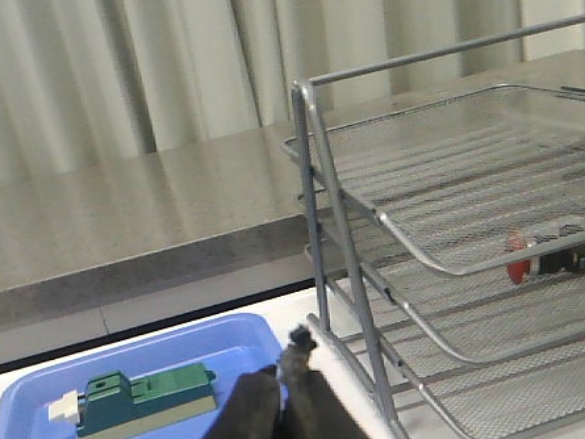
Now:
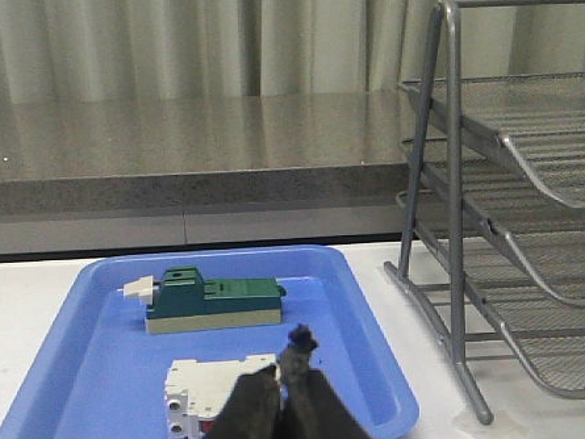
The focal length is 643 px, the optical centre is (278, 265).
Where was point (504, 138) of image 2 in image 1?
[381, 216]
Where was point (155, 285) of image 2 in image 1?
[81, 399]
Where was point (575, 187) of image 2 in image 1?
[458, 247]
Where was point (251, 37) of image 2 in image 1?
[137, 95]
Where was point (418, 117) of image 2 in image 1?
[304, 183]
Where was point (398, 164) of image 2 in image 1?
[300, 215]
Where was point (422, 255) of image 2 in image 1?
[342, 299]
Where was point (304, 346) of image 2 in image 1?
on the gripper
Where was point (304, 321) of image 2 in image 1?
hidden
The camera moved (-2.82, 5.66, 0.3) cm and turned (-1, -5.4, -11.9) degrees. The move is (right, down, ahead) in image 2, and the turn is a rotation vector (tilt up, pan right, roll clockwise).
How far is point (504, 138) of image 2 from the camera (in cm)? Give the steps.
Match in image 1: (381, 216)
Lens distortion: small
Corrected for the turn = (381, 216) rotated by (1, 5.4, 11.9) degrees = (453, 233)
Shift in y = 233 - 138 = 95 px
Pixels from centre = 233 - 265 = -32 px
Depth = (focal length * move down - pixels from centre * move ahead) / shift = (643 * 5.66 - (-32) * 0.3) / 95 = (3639.38 - (-9.6)) / 95 = 3648.98 / 95 = 38.4 cm
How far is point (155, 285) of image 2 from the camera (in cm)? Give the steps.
Match in image 1: (81, 399)
Lens distortion: small
Corrected for the turn = (81, 399) rotated by (1, 5.4, 11.9) degrees = (124, 348)
Shift in y = 348 - 285 = 63 px
Pixels from centre = 348 - 265 = 83 px
Depth = (focal length * move down - pixels from centre * move ahead) / shift = (643 * 5.66 - 83 * 0.3) / 63 = (3639.38 - 24.9) / 63 = 3614.48 / 63 = 57.4 cm
